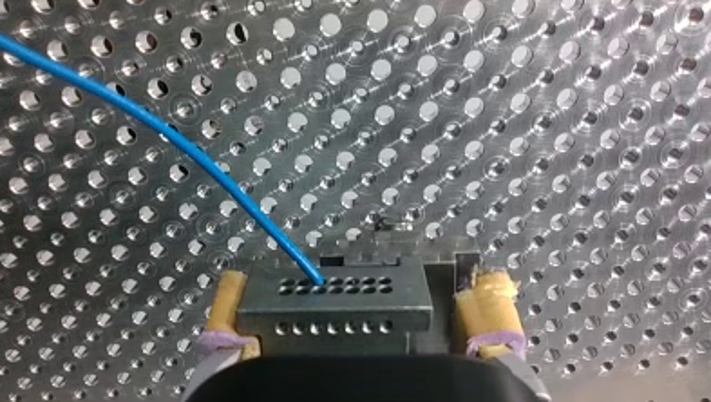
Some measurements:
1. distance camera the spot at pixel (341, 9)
about 26.4cm
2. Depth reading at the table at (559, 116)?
about 27.9cm
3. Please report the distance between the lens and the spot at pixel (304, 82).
about 28.0cm
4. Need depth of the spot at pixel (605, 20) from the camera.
about 25.9cm
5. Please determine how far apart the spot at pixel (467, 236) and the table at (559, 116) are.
about 8.1cm
